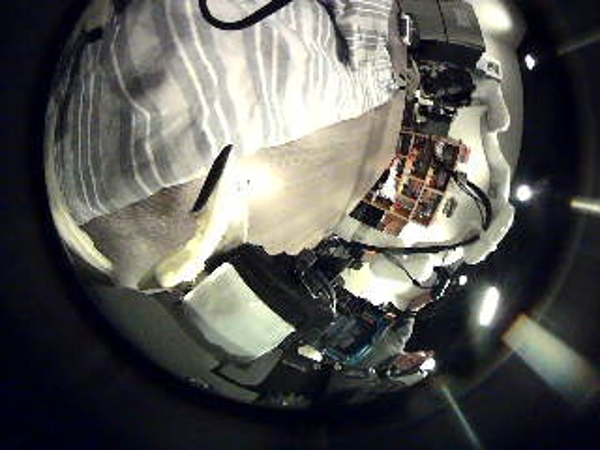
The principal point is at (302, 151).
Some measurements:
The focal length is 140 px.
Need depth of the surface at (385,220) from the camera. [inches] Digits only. 90.5
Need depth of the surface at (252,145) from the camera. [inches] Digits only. 5.0
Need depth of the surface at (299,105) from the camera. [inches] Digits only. 6.3
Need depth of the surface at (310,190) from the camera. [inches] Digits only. 9.6
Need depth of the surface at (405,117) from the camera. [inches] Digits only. 77.7
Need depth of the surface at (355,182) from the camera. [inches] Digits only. 15.6
